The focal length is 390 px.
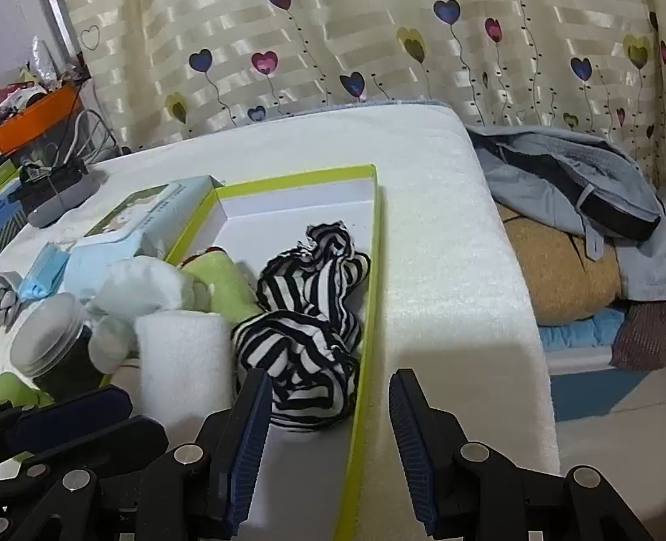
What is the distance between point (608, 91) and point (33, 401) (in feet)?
3.086

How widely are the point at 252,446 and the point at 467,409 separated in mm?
126

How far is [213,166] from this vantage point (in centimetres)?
47.4

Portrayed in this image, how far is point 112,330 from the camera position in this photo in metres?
0.186

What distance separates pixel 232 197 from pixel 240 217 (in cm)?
2.1

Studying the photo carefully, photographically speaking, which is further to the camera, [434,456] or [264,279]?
[264,279]

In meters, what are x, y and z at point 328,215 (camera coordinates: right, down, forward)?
(-0.004, -0.047, 0.325)

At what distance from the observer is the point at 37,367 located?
0.184m

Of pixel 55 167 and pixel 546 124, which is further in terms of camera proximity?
pixel 546 124

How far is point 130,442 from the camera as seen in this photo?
0.348ft

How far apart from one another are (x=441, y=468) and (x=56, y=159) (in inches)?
41.74

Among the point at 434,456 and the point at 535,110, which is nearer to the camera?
the point at 434,456

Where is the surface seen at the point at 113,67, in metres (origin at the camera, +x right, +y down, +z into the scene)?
(-0.427, -0.404, 0.588)

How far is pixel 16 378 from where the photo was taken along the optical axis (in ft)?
0.573

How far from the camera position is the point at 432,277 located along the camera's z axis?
0.248 metres

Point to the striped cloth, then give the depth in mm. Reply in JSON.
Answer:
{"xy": [304, 327], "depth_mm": 175}

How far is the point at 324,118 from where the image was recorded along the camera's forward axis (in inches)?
20.03

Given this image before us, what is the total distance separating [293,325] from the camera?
0.174m
